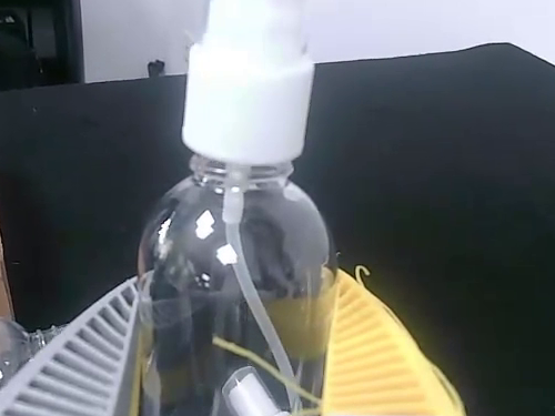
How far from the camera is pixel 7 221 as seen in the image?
0.956ft

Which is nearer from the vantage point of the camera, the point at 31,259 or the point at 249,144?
the point at 249,144

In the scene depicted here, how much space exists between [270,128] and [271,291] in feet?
0.10

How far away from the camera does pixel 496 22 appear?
76.2cm

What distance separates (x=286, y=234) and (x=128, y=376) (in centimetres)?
4.0

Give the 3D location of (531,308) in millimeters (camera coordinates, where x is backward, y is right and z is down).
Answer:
(-307, 146, 58)

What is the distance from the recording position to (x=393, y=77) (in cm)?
59.1

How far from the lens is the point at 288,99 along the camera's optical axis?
89 millimetres

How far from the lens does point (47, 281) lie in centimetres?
26.0

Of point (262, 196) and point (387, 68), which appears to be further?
point (387, 68)

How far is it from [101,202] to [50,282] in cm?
7.6

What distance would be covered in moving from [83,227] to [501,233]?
279 mm

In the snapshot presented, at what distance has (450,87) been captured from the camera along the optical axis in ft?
1.93

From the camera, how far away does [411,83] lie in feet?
1.91

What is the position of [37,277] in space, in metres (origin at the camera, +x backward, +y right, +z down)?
(-0.260, -0.127, 0.037)

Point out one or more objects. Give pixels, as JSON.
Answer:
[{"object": "upright clear bottle", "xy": [226, 233]}]

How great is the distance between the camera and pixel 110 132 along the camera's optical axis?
39.5cm

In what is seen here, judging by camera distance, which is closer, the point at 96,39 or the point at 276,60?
the point at 276,60
